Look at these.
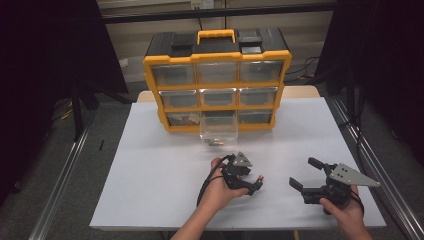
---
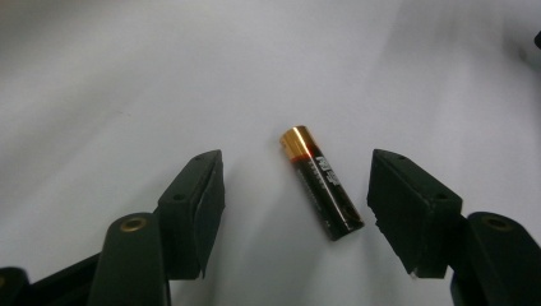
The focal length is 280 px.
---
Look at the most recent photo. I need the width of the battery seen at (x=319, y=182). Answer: About 1.4 centimeters.
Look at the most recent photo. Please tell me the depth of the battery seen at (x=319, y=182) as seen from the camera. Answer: Approximately 11.2 centimeters.
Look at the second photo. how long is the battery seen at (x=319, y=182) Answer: Around 4.9 centimeters, longest side.
